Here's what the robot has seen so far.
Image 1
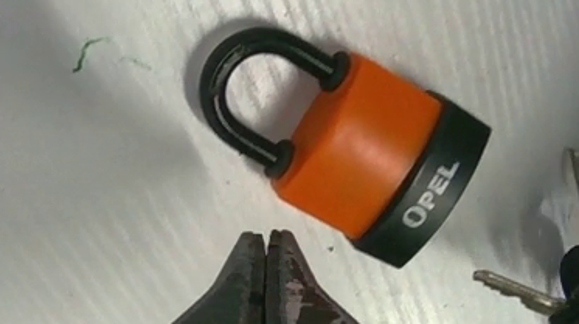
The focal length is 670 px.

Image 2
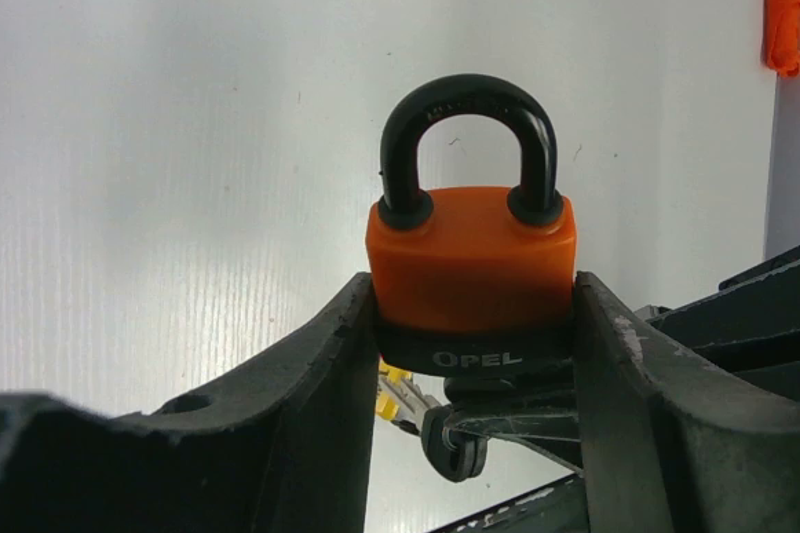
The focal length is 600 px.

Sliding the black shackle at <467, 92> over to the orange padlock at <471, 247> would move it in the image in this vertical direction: down.
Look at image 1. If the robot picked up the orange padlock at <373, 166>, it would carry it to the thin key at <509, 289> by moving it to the right in the frame.
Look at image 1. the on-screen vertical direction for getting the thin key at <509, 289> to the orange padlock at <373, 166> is up
